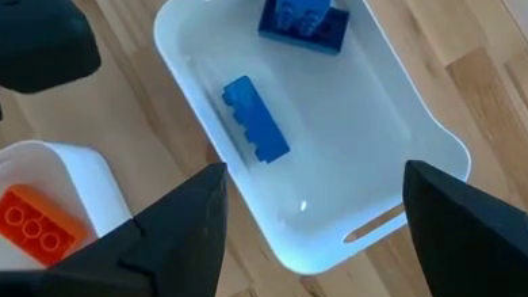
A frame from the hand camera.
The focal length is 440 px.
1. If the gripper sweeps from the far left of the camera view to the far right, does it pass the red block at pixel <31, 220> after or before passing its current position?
Before
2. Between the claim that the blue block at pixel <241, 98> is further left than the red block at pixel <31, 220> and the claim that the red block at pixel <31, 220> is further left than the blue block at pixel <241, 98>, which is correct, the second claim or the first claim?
The second claim
